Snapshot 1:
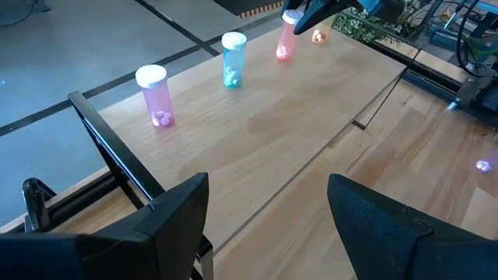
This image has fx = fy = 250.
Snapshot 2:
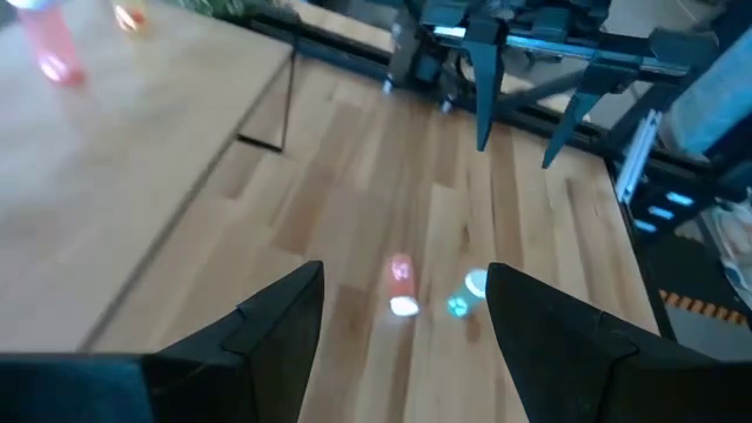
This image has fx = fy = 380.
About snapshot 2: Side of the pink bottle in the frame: left.
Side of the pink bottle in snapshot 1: left.
